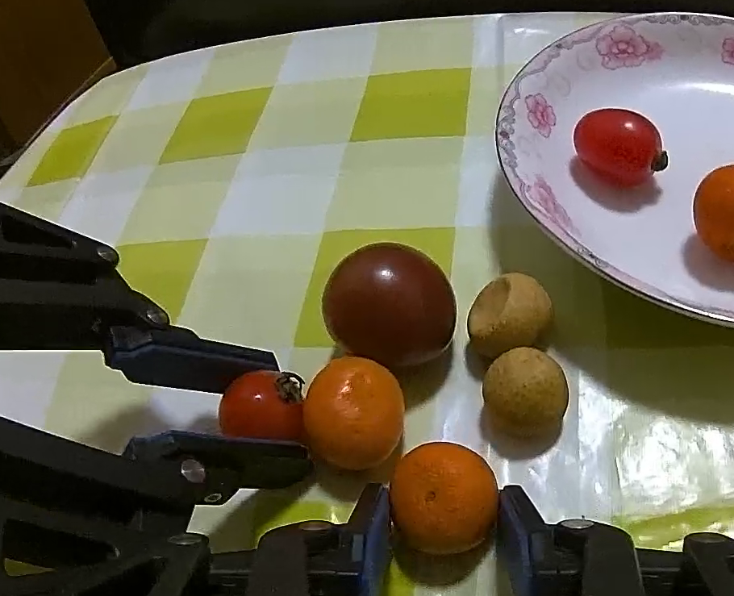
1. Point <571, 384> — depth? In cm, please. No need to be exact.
Roughly 18cm from the viewpoint.
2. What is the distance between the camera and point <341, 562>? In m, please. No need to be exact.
The camera is 0.10m from point <341, 562>.
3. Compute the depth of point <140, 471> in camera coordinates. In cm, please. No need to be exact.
Its depth is about 13cm.
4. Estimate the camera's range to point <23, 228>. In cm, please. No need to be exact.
Depth: 16cm.
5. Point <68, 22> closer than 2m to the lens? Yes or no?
Yes
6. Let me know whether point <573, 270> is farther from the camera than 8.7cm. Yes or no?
Yes
